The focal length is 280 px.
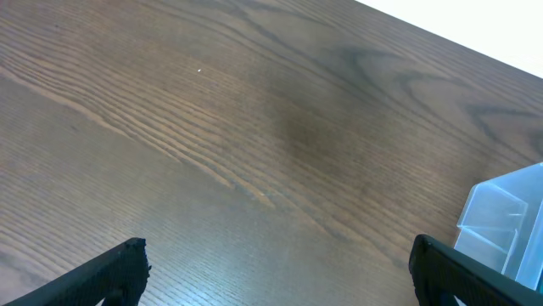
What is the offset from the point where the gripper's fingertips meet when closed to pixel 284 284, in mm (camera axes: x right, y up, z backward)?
(15, -124, -237)

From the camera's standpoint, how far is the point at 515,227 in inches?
14.21

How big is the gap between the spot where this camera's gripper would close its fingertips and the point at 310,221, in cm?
26.7

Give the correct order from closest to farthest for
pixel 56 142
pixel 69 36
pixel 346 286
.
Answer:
1. pixel 346 286
2. pixel 56 142
3. pixel 69 36

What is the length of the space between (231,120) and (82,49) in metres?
0.241

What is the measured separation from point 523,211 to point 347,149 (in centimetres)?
25.0

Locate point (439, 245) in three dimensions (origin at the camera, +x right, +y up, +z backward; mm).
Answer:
(50, -28, -82)

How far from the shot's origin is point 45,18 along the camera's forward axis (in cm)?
40.3

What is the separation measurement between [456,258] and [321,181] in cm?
29.3

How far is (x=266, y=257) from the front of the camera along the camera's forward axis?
0.339 meters

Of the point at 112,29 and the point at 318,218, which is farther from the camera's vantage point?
the point at 112,29

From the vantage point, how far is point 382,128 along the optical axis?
0.390 metres

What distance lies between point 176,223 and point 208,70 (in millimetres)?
215

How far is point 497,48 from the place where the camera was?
41.6cm

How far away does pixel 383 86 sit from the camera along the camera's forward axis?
40.7cm

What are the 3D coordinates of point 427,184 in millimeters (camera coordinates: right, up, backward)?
(210, -42, -374)

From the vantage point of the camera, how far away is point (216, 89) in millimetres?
390

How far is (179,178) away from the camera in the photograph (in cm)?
35.6

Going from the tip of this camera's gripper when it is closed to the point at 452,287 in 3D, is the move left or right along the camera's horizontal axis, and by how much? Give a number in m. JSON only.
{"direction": "right", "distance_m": 0.049}

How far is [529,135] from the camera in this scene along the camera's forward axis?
40.1 centimetres

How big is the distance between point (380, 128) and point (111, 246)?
15.07 inches

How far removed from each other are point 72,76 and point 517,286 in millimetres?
485

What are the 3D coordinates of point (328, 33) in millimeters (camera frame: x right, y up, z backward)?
(86, 185, -424)

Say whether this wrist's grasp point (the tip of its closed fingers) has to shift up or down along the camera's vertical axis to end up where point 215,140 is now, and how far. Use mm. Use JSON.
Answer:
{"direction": "up", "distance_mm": 51}

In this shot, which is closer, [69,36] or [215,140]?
[215,140]

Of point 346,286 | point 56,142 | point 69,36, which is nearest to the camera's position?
point 346,286

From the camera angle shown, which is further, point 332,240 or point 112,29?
point 112,29
